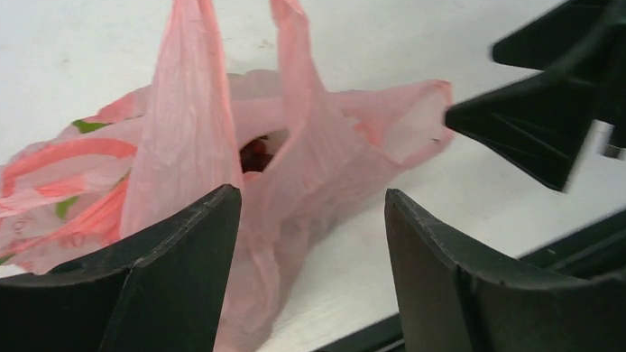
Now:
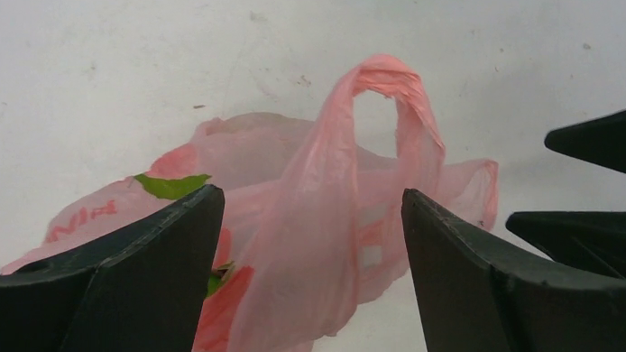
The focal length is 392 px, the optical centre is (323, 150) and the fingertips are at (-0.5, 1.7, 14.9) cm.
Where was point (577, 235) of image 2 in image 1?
[498, 109]
